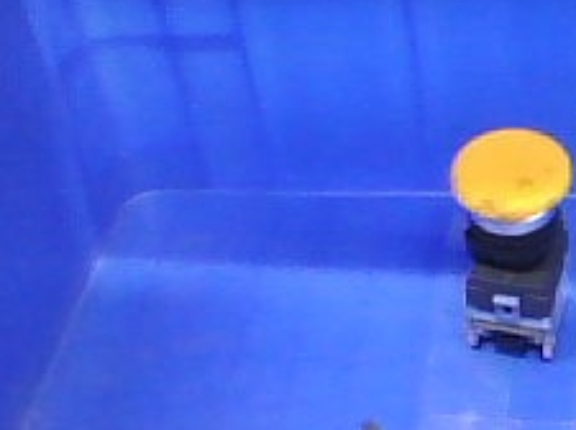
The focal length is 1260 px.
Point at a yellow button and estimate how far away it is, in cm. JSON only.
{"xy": [510, 172], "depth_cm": 39.7}
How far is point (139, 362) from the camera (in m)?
0.463
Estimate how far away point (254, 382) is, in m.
0.452
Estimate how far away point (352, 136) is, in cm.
49.0
